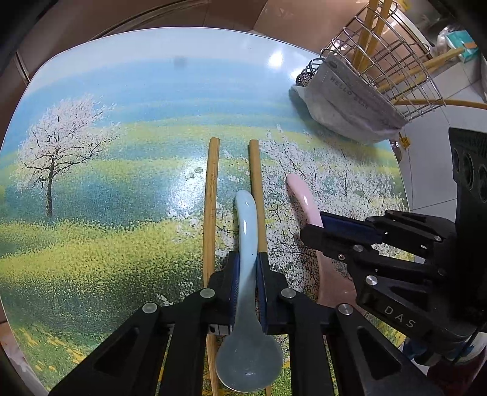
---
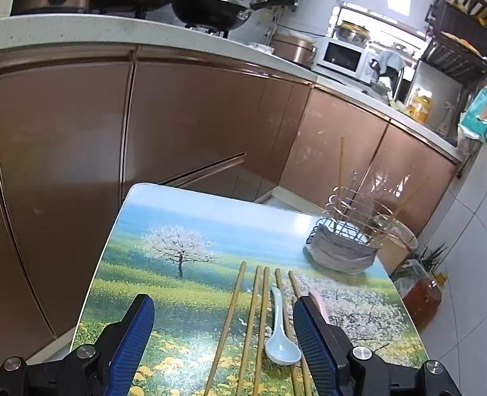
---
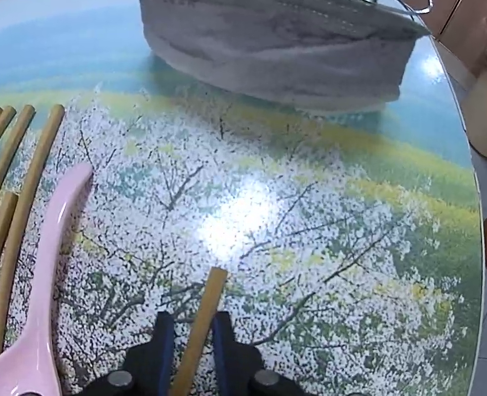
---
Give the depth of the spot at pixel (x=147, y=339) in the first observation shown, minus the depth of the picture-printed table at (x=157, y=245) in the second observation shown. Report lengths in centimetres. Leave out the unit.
-37

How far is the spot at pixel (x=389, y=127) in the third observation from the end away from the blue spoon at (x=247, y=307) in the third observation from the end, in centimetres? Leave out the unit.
22

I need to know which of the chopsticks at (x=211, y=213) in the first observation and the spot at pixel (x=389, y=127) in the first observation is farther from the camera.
spot at pixel (x=389, y=127) in the first observation

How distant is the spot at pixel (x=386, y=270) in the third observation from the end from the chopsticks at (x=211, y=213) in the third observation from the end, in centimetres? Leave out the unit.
12

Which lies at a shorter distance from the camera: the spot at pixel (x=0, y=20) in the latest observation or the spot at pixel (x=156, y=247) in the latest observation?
spot at pixel (x=156, y=247) in the latest observation

